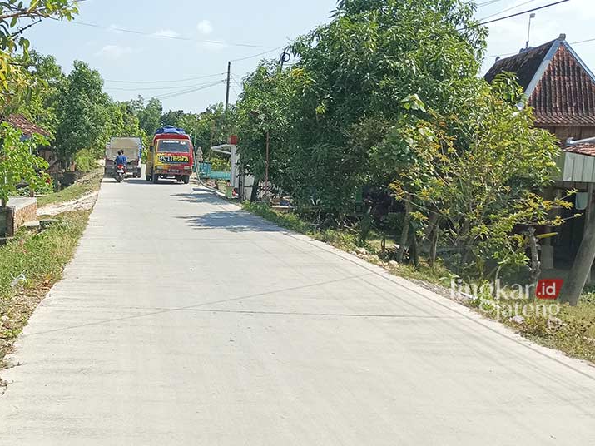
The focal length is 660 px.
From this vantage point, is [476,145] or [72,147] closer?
[476,145]

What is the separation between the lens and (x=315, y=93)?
658 inches

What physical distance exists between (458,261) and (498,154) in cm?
249

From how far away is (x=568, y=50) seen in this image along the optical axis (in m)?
23.0

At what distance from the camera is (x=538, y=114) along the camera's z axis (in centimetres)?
2157

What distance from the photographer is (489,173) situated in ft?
38.5

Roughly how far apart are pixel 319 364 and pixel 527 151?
7.21m

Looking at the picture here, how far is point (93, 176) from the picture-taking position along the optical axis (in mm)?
43520

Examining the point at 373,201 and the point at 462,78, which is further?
the point at 373,201

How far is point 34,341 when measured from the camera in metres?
6.22

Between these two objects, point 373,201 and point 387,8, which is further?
point 373,201

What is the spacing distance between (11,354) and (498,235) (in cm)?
848

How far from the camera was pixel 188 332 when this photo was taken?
6797 mm

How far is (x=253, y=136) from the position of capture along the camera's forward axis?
2331cm

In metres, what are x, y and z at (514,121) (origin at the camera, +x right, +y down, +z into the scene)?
(3.88, -1.82, 11.74)

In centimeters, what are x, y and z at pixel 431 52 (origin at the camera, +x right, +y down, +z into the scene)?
(317, -404, 1554)

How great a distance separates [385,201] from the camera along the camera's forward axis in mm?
23213

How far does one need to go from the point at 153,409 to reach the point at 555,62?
21889 mm

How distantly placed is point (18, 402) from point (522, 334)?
5.20m

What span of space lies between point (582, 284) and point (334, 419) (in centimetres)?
961

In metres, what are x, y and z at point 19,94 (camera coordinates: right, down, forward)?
(-2.29, -1.06, 5.41)

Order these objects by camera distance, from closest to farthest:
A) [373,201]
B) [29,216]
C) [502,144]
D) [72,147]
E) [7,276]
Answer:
[7,276], [502,144], [29,216], [373,201], [72,147]

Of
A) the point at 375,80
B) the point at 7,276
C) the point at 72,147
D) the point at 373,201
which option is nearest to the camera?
the point at 7,276
